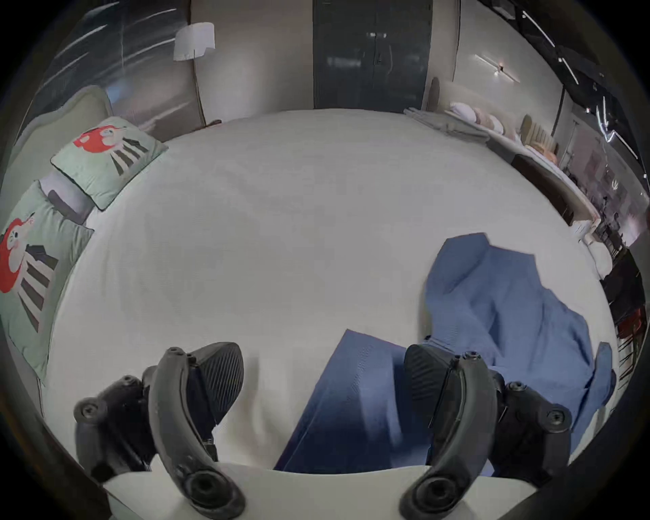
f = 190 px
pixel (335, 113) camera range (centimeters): 64.4
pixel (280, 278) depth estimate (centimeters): 17.1
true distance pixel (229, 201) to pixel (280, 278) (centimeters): 15.8
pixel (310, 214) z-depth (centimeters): 22.5
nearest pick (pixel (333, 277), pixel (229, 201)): pixel (333, 277)
